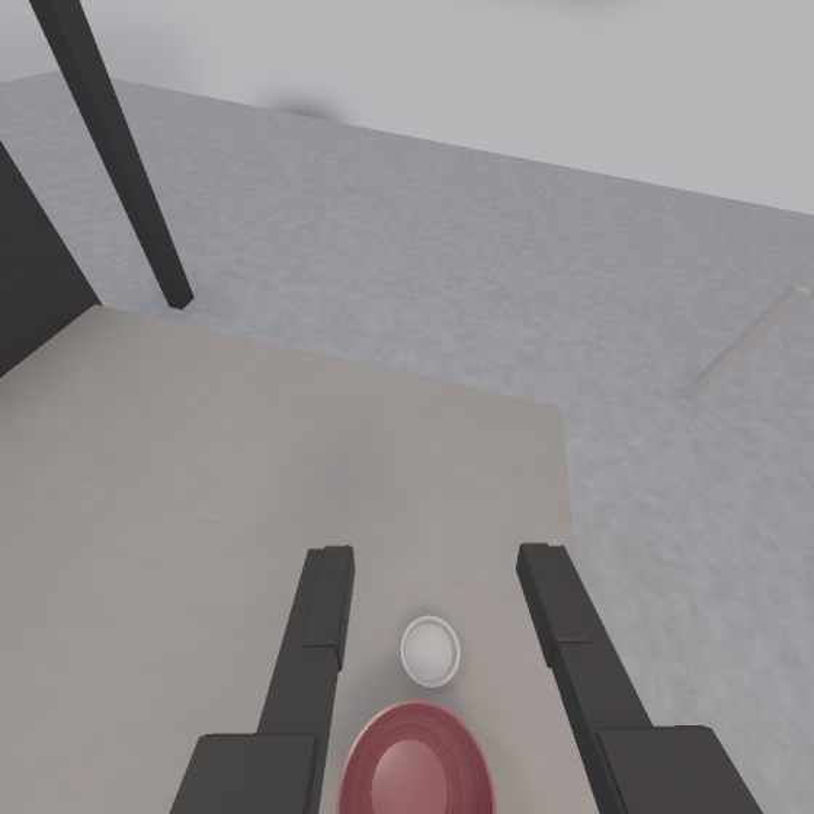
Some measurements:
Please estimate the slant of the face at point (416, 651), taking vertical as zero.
90 degrees
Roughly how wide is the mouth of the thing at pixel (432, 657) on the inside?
5 cm
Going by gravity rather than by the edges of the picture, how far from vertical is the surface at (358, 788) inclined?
40 degrees
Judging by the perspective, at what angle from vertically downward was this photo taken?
40 degrees
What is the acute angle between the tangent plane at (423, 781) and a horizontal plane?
0 degrees
